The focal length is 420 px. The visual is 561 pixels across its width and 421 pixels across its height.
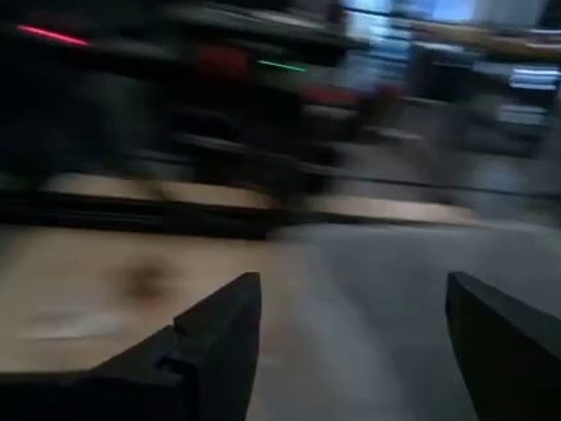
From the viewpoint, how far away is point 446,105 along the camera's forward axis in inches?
121.20

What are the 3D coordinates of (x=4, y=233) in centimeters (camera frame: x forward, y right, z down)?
(60.2, -37.8, 3.2)

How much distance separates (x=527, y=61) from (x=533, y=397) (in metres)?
3.334

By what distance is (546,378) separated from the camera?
62 millimetres

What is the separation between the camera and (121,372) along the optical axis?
2.42 inches

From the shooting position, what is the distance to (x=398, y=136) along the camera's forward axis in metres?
3.269

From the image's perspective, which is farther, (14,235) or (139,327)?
(14,235)

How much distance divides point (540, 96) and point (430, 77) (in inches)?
30.09

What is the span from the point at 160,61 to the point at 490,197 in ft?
7.941

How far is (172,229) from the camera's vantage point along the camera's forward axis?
650 mm

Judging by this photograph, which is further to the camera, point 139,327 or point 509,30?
point 509,30

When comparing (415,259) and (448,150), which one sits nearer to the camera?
(415,259)

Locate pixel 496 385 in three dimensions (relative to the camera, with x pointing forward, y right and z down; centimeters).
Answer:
(7.6, 4.1, 3.3)

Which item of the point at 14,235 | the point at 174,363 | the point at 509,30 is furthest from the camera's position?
the point at 509,30

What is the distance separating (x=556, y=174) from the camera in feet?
9.115

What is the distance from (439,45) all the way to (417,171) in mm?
935

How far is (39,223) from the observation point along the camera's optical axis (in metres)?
0.632

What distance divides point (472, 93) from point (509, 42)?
407 mm

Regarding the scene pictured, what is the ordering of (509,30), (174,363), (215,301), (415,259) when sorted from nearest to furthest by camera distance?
(174,363)
(215,301)
(415,259)
(509,30)

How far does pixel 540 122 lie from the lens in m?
2.753

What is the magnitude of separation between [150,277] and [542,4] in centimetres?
323.4

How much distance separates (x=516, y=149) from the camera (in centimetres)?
283.3

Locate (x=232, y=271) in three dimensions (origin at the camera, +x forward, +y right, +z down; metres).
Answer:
(0.584, -0.065, 0.084)
